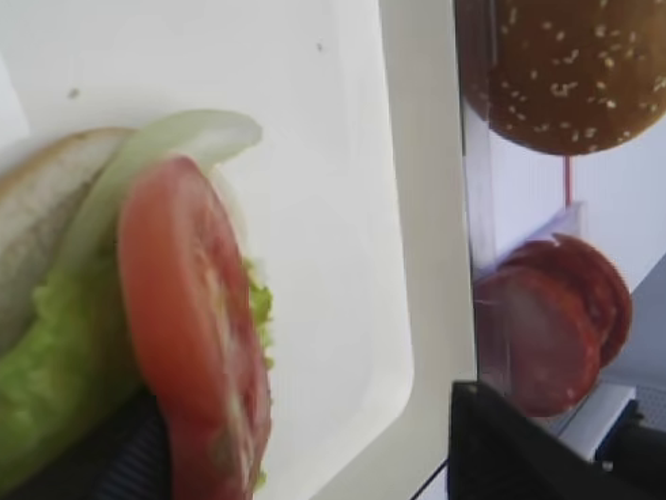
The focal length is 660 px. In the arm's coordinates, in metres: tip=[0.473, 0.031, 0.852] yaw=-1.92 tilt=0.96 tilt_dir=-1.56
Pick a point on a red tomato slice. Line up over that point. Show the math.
Red tomato slice: at (193, 375)
Where the gripper would land: (95, 382)
Offset right in the image ≈ -0.023 m, ignoring height (the point only appears right of the landing spot because of the viewpoint)
Offset up in the image ≈ 0.014 m
Image right, in the arm's axes = (cos(yaw), sin(yaw)) = (cos(-1.92), sin(-1.92)) = (-0.342, -0.940)
Image up, in the arm's axes = (-sin(yaw), cos(yaw)) = (0.940, -0.342)
Move = offset right × image right + offset up × image up = -0.023 × (-0.342, -0.940) + 0.014 × (0.940, -0.342) = (0.021, 0.017) m
Target = tip + move = (0.473, 0.031) + (0.021, 0.017) = (0.494, 0.048) m
Distance to move = √(0.021² + 0.017²) = 0.027 m
Lined up already (within 0.02 m)? 0.027 ≥ 0.02, so no
